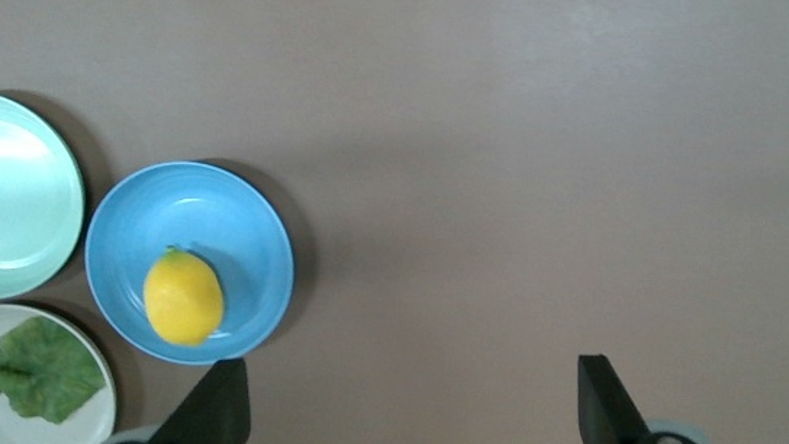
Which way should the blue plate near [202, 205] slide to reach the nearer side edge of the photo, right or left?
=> left
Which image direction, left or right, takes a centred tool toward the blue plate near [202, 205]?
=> left
